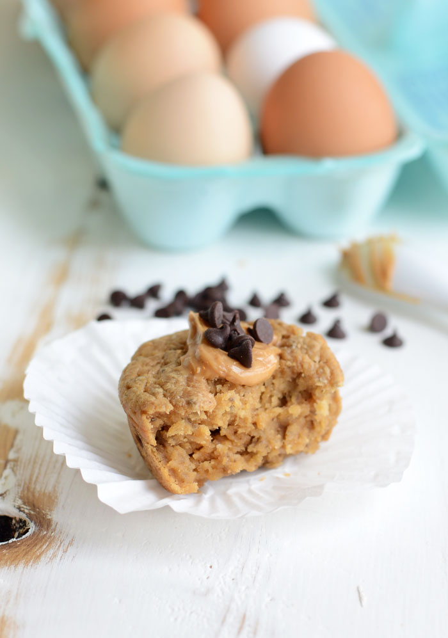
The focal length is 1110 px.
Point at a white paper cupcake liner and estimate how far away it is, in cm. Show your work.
Location: (123, 472)
Edge pixels: (30, 405), (408, 459)
Size in the image = sqrt((408 - 30)^2 + (459 - 405)^2) = 382 px
Real size ≈ 10.2 cm
Depth = focal length * real size / size in the image = 1110 * 10.2 / 382 = 29.6 cm
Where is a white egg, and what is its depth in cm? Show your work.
Location: (272, 54)
Edge pixels: (232, 81), (317, 25)
Size in the image = sqrt((317 - 232)^2 + (81 - 25)^2) = 102 px
Real size ≈ 4.0 cm
Depth = focal length * real size / size in the image = 1110 * 4.0 / 102 = 43.5 cm
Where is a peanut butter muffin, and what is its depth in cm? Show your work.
Location: (228, 397)
Edge pixels: (128, 420), (342, 372)
Size in the image = sqrt((342 - 128)^2 + (420 - 372)^2) = 219 px
Real size ≈ 5.7 cm
Depth = focal length * real size / size in the image = 1110 * 5.7 / 219 = 28.9 cm
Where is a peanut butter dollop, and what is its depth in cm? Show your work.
Location: (223, 362)
Edge pixels: (188, 347), (272, 371)
Size in the image = sqrt((272 - 188)^2 + (371 - 347)^2) = 87 px
Real size ≈ 2.3 cm
Depth = focal length * real size / size in the image = 1110 * 2.3 / 87 = 29.3 cm
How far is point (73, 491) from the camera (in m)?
0.292
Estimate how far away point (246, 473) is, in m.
0.295
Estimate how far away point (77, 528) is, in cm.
28.1
